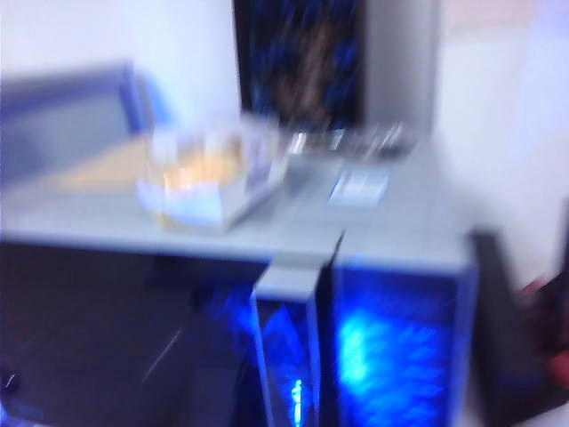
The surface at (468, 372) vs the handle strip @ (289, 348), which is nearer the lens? Should be the handle strip @ (289, 348).
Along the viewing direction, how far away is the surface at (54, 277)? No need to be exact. About 33 cm.
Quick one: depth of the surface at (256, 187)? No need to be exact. Somewhere near 33 cm.
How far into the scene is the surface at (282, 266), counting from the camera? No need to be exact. Roughly 25 cm.
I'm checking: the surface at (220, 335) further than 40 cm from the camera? no
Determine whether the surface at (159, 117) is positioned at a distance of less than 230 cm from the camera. yes
